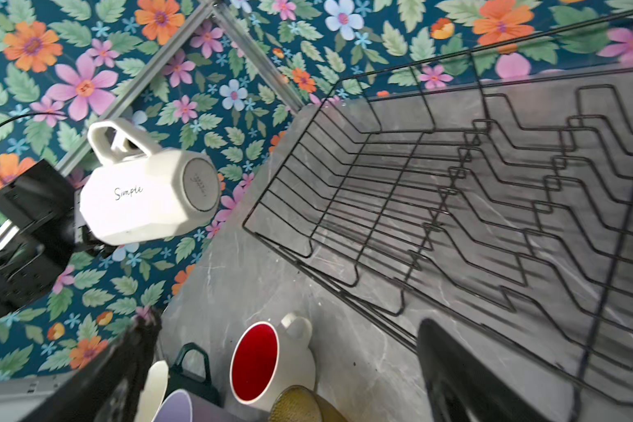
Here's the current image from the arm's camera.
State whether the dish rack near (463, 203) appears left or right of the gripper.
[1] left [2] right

2

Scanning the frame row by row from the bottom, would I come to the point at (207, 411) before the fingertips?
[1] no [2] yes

2

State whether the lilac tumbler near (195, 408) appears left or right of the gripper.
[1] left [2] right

1

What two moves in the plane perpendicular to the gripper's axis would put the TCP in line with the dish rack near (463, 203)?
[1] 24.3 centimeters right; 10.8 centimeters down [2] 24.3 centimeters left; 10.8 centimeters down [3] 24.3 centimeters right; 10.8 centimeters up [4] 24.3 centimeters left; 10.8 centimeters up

1

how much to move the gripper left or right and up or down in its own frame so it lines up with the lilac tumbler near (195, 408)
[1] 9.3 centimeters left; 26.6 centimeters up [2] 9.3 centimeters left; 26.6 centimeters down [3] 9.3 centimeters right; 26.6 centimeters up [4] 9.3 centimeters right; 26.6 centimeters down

2

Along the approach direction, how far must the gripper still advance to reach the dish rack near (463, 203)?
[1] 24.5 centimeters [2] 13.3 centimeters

1

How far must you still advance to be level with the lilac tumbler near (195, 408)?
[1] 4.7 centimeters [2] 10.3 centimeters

2

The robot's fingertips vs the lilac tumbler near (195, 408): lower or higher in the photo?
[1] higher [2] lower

1

